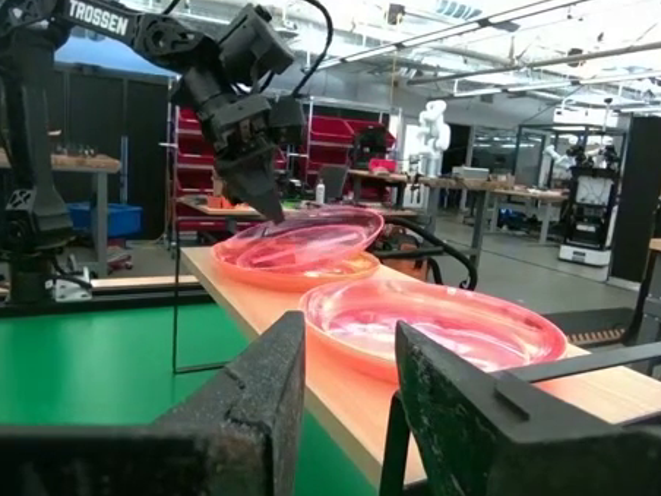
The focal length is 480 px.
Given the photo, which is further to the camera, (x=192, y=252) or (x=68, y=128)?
(x=68, y=128)

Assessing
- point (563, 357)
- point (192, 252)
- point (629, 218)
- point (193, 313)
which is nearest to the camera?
point (563, 357)

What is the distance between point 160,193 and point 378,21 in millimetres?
2721

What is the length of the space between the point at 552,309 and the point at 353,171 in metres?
1.906

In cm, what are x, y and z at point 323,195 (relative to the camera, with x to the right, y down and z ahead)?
(-5.7, -41.0, 370.5)

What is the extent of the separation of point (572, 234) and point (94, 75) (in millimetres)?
5235

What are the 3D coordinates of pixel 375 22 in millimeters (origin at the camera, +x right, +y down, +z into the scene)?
(432, -2210, 4666)

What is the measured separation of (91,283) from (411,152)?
124.32 inches

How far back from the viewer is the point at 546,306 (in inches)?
148.79

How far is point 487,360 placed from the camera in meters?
0.261

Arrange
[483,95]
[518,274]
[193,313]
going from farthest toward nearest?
[483,95]
[518,274]
[193,313]

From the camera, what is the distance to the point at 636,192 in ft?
12.500

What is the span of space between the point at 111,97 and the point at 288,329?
486.4cm

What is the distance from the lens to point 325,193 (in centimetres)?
375.8

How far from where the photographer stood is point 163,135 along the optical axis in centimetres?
444.6

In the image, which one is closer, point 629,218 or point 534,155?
point 629,218

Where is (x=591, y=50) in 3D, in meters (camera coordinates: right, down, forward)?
(2.603, -1.976, 4.883)

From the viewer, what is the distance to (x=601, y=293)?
432.3 cm

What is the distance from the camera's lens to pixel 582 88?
17.615ft

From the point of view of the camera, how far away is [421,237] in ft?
11.148

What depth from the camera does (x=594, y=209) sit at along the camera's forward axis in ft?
17.460

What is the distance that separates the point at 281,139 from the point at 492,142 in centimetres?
536.0
